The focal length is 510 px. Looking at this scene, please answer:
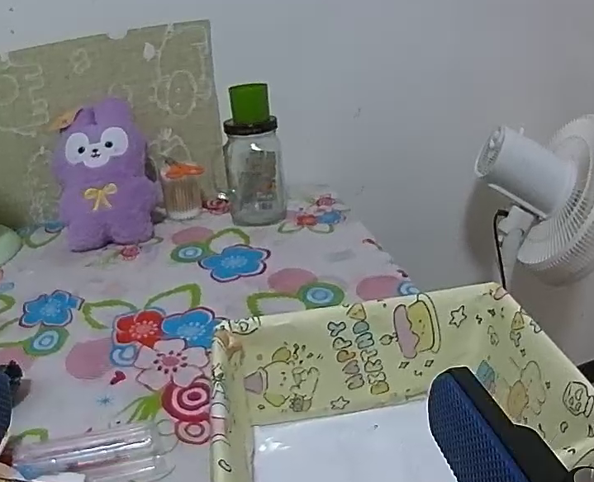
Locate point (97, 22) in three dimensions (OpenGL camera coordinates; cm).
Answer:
(-28.8, 32.8, -66.7)

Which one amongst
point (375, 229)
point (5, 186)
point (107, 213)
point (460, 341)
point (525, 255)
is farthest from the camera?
point (375, 229)

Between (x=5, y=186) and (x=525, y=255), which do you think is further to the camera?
(x=525, y=255)

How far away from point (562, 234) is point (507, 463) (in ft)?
2.448

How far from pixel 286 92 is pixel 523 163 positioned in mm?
388

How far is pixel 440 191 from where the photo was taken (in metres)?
0.911

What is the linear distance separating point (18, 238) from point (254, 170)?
369 mm

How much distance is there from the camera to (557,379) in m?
0.253

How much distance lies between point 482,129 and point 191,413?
0.744 metres

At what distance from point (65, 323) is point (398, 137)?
24.05 inches

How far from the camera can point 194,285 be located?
0.555m

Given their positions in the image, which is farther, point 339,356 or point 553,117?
point 553,117

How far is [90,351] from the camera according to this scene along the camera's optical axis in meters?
0.447

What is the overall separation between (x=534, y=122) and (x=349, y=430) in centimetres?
79.9

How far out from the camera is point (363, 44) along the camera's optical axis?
0.774 m

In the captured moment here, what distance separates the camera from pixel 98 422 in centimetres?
36.0

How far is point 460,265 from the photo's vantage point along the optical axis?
989 millimetres

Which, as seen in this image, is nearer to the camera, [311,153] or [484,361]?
[484,361]

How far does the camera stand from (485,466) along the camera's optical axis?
0.286 feet

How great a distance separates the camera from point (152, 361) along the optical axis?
431mm

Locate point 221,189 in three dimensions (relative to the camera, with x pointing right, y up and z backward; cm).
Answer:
(-12.1, 8.4, -81.7)

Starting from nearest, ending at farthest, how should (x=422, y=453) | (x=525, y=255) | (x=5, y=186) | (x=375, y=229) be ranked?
(x=422, y=453), (x=5, y=186), (x=525, y=255), (x=375, y=229)

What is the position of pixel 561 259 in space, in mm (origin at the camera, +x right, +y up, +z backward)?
(414, -31, -716)
